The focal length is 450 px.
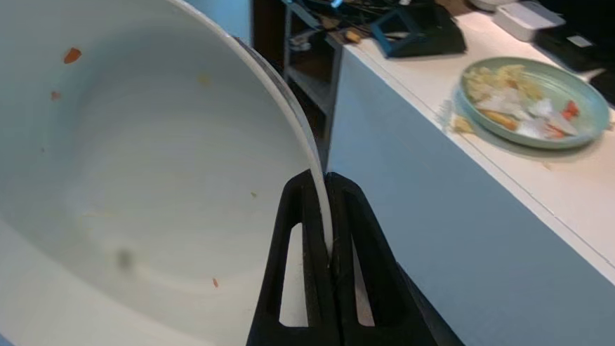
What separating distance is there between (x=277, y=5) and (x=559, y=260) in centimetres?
82.4

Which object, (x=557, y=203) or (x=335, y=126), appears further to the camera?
(x=335, y=126)

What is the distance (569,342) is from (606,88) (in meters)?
0.387

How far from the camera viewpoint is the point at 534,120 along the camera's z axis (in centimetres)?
63.1

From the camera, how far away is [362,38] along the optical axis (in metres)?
0.774

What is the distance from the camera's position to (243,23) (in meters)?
1.239

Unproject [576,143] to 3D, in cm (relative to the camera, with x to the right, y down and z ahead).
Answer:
(33.9, -3.6, 58.9)

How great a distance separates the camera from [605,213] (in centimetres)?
53.9

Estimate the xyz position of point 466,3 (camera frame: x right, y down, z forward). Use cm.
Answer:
(30.0, -32.0, 89.3)

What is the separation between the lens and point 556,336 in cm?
54.9

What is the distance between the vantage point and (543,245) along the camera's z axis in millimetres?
533

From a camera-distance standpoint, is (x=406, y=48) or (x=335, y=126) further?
(x=335, y=126)

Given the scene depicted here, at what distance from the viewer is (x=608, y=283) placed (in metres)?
0.473

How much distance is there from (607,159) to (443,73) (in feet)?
0.833

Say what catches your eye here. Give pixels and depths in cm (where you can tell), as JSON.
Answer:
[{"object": "white cabinet", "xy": [467, 241], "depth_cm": 64.8}, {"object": "dish", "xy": [66, 179]}]

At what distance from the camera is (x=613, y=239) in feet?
1.676

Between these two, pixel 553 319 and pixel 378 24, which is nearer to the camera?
pixel 553 319

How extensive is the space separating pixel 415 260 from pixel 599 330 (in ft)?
1.050
